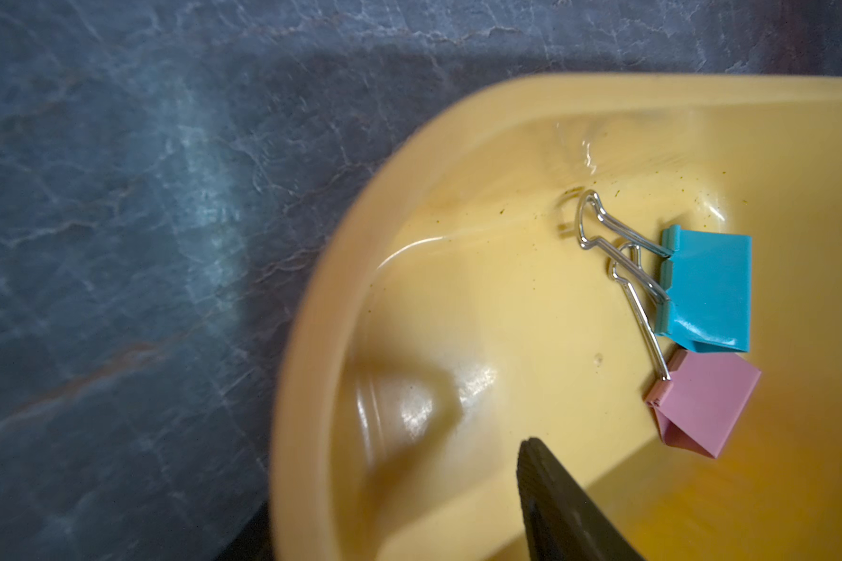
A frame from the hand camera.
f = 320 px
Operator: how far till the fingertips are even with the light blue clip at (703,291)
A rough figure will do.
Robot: Around 7cm.
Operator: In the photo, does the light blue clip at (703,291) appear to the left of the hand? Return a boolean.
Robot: False
